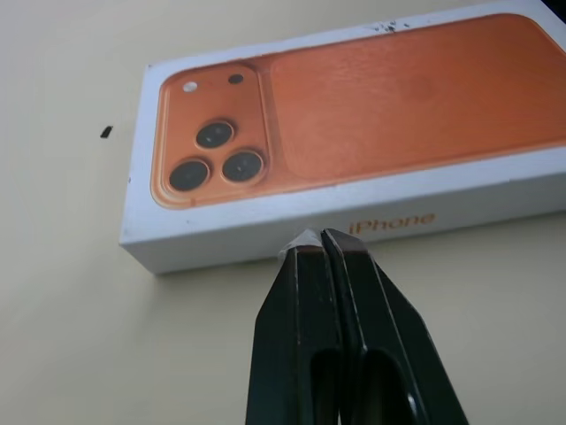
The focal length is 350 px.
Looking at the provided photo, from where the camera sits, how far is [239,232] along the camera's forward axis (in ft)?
0.383

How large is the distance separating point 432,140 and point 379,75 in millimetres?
39

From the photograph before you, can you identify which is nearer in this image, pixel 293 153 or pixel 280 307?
pixel 280 307

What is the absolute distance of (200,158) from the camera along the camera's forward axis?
0.133 meters

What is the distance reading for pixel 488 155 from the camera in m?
0.118

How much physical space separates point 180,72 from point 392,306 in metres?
0.145

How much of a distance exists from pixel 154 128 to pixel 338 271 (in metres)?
0.108

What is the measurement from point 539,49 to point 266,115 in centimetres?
11.5

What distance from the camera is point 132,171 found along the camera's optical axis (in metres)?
0.134

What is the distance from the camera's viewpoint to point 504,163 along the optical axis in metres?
0.116

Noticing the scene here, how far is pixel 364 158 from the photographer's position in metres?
0.123

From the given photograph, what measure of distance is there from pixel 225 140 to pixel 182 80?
4.6 centimetres

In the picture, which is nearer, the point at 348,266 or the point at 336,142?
the point at 348,266

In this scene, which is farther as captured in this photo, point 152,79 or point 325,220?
point 152,79

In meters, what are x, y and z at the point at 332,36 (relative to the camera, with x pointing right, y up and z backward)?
(0.023, 0.082, -0.161)

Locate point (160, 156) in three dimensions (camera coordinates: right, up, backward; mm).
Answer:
(-48, 23, -136)

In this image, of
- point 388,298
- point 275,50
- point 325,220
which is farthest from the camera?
point 275,50

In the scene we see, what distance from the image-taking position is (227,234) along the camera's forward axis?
117 mm

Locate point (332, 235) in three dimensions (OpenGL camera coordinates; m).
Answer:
(0.012, -0.005, -0.083)

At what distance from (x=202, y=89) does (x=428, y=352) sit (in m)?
0.137

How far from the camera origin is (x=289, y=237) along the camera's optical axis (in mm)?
121

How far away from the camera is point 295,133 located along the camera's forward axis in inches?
5.23

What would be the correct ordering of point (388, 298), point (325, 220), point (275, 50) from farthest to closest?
point (275, 50), point (325, 220), point (388, 298)
